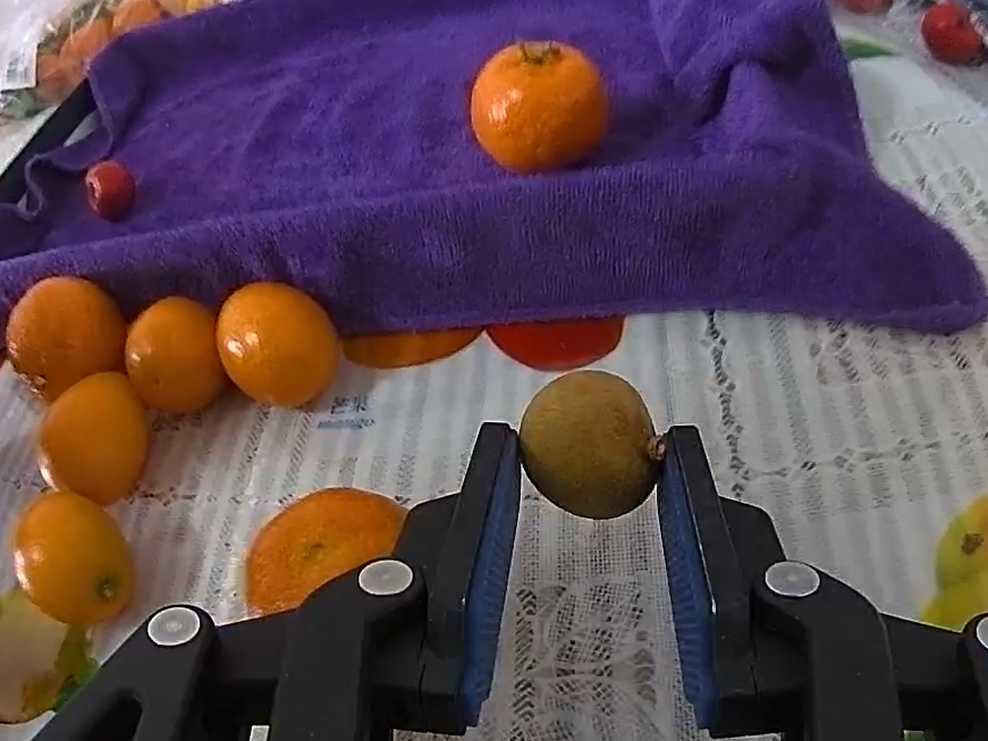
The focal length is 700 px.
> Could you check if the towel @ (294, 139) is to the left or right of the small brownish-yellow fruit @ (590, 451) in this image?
left
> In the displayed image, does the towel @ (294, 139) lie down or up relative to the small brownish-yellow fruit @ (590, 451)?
up
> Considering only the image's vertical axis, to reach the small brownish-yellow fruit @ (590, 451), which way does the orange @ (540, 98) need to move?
down
